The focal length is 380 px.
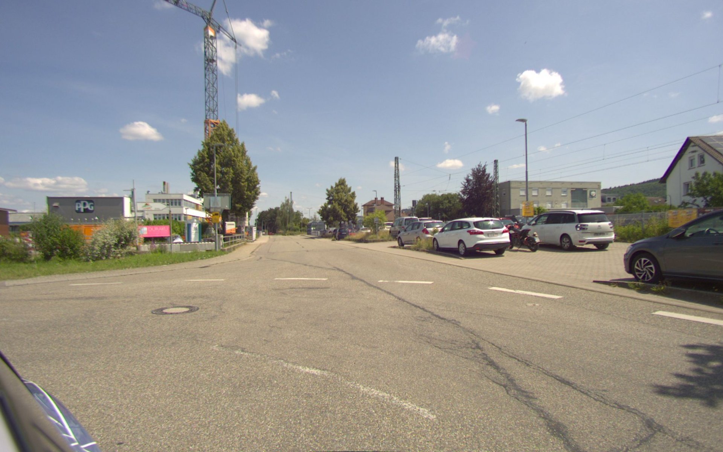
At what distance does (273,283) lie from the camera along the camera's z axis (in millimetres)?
10187

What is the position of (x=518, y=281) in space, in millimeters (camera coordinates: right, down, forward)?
(3926, 1323, 9080)

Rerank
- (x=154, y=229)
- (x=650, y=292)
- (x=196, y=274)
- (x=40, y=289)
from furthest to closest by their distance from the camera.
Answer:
(x=154, y=229)
(x=196, y=274)
(x=40, y=289)
(x=650, y=292)

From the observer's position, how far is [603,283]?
7783 mm

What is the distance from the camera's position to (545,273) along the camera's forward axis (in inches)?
384

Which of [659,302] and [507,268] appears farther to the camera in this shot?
[507,268]

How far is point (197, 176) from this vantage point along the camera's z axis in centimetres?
3383

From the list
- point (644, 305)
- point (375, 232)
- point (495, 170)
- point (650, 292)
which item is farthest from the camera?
point (495, 170)

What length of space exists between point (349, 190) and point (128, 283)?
5270cm

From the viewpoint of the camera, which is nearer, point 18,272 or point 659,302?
point 659,302

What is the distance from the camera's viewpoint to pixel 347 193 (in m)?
63.1

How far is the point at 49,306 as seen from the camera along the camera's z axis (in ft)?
24.7

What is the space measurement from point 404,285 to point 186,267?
11.0 m

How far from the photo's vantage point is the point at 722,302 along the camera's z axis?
5.74 metres

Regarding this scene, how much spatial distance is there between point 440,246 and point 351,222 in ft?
157

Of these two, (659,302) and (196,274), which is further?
(196,274)

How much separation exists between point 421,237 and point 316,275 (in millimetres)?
8601

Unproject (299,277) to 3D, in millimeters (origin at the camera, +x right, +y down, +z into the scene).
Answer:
(-1716, 1557, 11484)

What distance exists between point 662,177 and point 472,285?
5182 centimetres

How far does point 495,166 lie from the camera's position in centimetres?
5709

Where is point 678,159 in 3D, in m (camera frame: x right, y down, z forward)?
(37.20, -7.28, 43.36)

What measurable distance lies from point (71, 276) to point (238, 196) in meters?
22.3

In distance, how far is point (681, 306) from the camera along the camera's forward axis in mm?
5823
